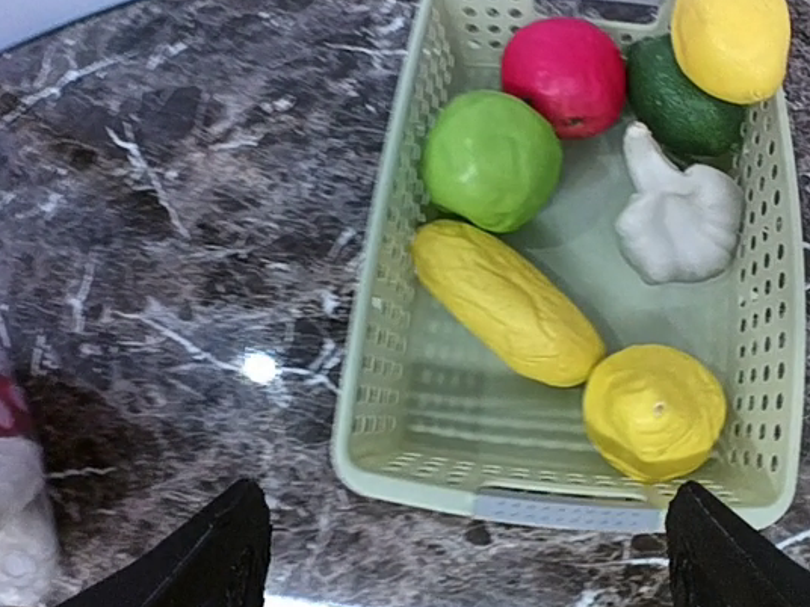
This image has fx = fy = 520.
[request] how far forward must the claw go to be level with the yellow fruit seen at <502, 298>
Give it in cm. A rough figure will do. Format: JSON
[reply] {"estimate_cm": 16}
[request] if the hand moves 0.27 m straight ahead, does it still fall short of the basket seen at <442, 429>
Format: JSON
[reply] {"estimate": false}
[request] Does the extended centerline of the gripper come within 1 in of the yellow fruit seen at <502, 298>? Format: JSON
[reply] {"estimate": false}
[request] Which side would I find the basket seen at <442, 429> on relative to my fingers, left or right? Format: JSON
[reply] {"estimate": "left"}
